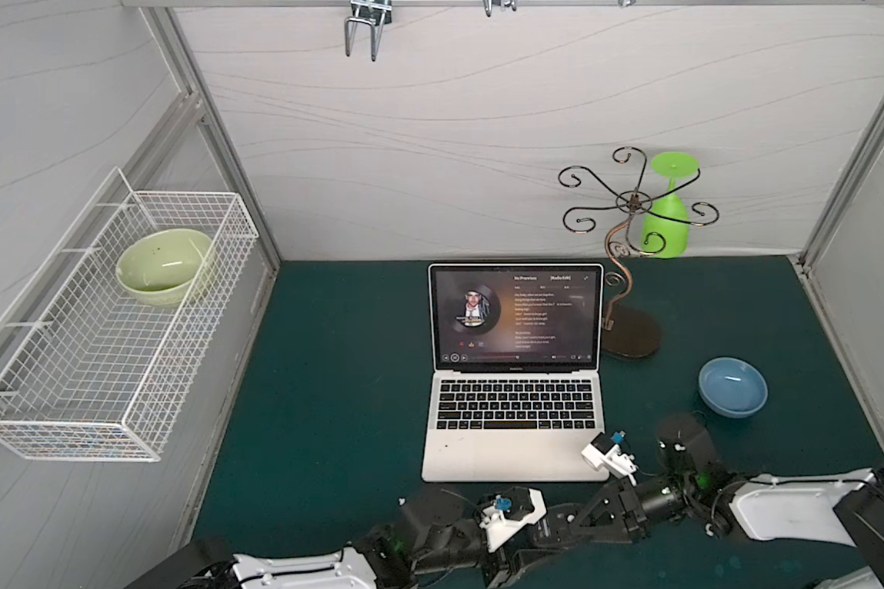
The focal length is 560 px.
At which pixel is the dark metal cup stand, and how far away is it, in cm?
(629, 333), 107.3 cm
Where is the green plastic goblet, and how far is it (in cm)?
(665, 228), 96.9 cm
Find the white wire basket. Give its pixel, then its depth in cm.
(100, 351), 69.6 cm
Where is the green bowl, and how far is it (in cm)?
(157, 267), 74.6 cm
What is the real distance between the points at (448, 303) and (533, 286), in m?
0.155
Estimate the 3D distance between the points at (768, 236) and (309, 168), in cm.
97.7
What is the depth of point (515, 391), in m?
1.020
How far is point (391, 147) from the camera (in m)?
1.068
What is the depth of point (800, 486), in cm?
58.2
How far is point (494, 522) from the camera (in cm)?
68.9
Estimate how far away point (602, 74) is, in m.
0.945
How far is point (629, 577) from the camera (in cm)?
81.8
